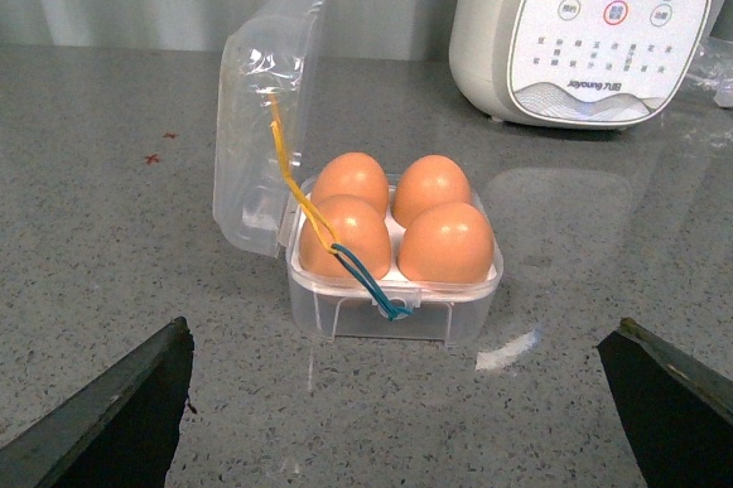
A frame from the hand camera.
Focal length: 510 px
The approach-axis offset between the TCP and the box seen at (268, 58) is 3.6 in.
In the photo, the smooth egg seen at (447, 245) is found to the right of the gripper.
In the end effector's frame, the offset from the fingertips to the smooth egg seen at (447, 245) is 1.2 in right, 1.7 in down and 4.1 in forward.
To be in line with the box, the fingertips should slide 1.4 in left.
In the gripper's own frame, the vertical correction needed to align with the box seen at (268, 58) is 1.4 in up.
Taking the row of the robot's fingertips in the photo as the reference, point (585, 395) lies below it.
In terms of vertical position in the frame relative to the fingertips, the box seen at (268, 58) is further up.
